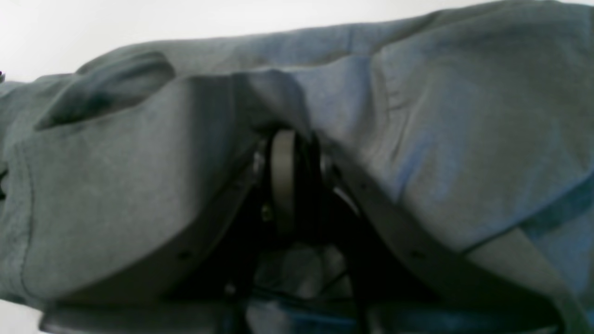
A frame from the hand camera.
What depth does the camera see the spot at pixel [471, 292] at (metres)? Leave out the unit. 0.047
Let me know the depth of the spot at pixel [450, 98]. Give it in metres. Leave out the unit. 0.098
How far apart, point to point, are the spot at pixel [474, 148] and the spot at pixel [479, 48] (metres)? Leave out the unit. 0.043
How much distance separates the camera from the spot at pixel [479, 48] (metres)? Leave out the unit. 0.103
Taking depth into account, what's the distance between the spot at pixel [450, 98] and the spot at pixel [486, 163] (metres)? Leave out the unit. 0.028
Need depth of the spot at pixel [253, 136] from the camera. Give it in metres. Leave out the unit. 0.107
How much distance separates the camera from the spot at pixel [486, 163] (metres)? Leave out the unit. 0.094
